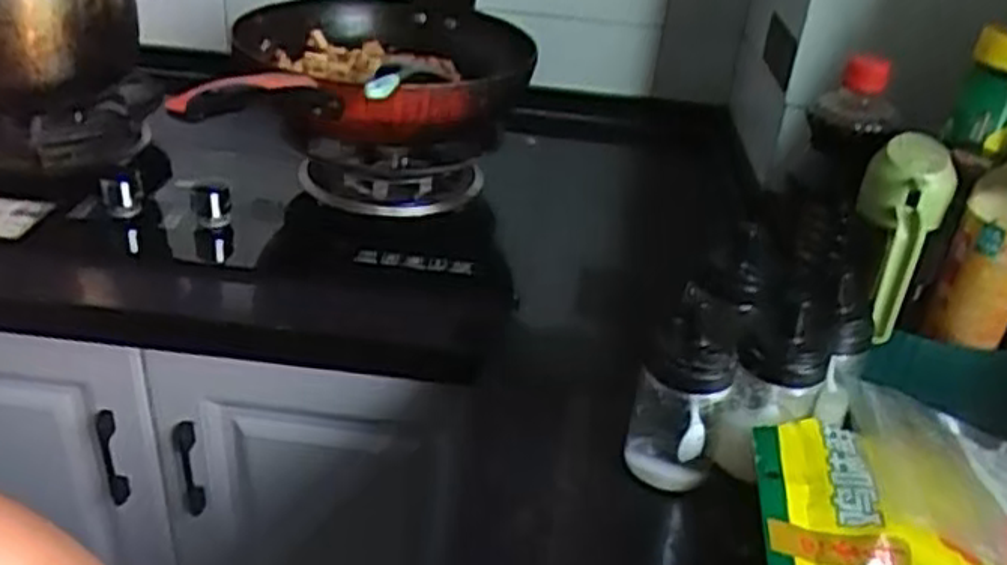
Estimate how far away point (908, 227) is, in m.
0.66
